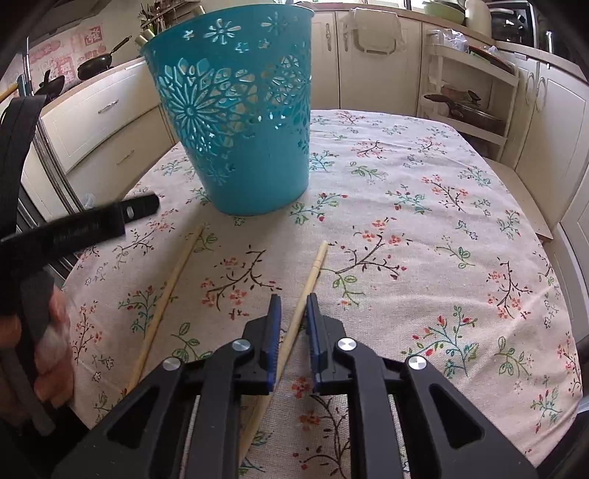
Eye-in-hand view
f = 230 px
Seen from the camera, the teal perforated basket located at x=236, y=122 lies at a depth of 120 millimeters.
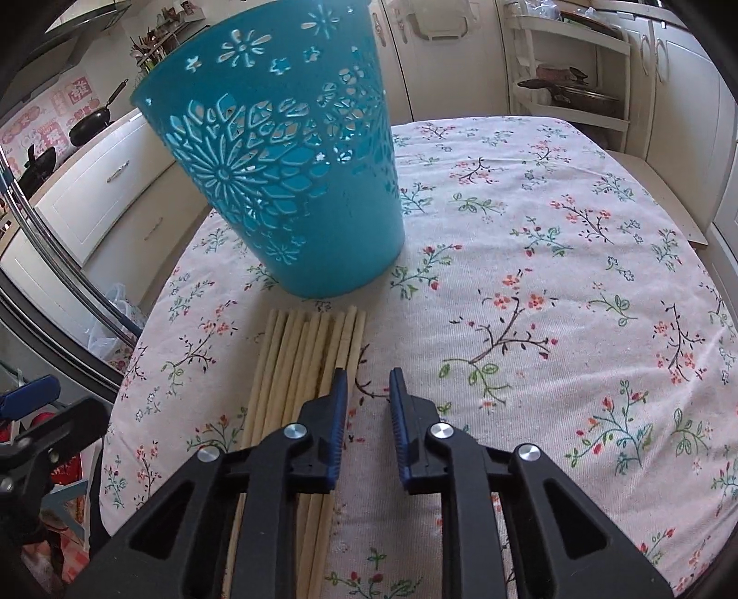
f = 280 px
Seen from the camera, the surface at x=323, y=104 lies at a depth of 87 millimeters.
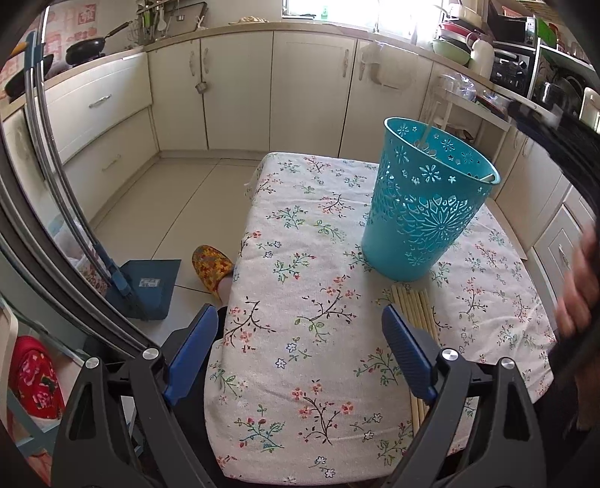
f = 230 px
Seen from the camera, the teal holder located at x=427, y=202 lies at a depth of 168 millimeters.
